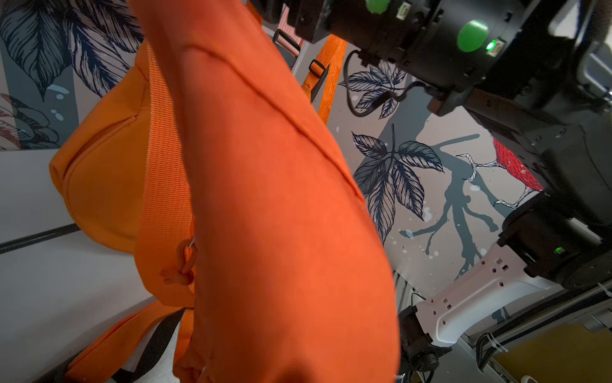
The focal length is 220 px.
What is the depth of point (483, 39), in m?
0.12
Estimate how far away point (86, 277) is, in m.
0.32
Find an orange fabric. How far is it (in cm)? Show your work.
Pixel: (103, 358)
Opposite edges: (109, 329), (132, 352)
Apparent size = sqrt((132 - 109)^2 + (352 - 329)^2) = 33 px
Real size: about 4.1 cm
Distance = focal length * real size / apparent size = 220 * 4.1 / 33 = 27.3 cm
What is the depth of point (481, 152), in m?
0.54
